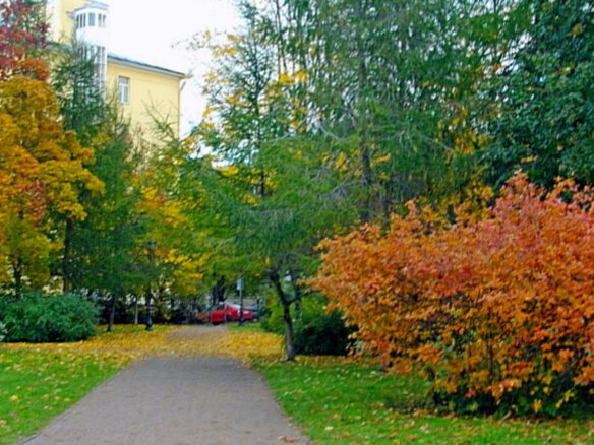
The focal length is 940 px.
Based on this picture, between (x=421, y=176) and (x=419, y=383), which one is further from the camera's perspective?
(x=421, y=176)

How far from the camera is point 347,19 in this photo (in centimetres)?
2023

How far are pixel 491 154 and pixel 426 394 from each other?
232 inches

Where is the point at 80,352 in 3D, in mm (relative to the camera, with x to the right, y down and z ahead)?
(-5799, 3480, 25394)

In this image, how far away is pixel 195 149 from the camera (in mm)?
22458

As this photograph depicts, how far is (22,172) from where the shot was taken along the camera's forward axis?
26.5m

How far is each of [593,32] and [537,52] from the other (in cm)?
170

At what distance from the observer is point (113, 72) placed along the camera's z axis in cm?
6224

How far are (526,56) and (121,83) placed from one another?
4738 cm

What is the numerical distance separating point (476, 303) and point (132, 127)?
4025cm

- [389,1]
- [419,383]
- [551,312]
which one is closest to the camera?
[551,312]

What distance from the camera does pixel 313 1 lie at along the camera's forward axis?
21.0 metres

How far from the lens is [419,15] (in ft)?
65.1

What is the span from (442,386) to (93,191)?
2616cm

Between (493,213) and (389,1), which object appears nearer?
(493,213)

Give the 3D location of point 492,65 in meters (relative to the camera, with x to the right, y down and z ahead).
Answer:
(4.48, -3.59, 21.23)

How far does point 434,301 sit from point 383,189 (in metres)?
9.39

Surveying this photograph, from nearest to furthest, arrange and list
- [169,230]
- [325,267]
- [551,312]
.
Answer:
[551,312] < [325,267] < [169,230]

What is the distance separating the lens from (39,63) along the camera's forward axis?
26913 millimetres

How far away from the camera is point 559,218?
1124 cm

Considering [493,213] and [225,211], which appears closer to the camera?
[493,213]

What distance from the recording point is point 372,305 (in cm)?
1197

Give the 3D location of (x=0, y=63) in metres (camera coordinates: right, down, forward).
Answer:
(-8.27, -4.45, 26.30)
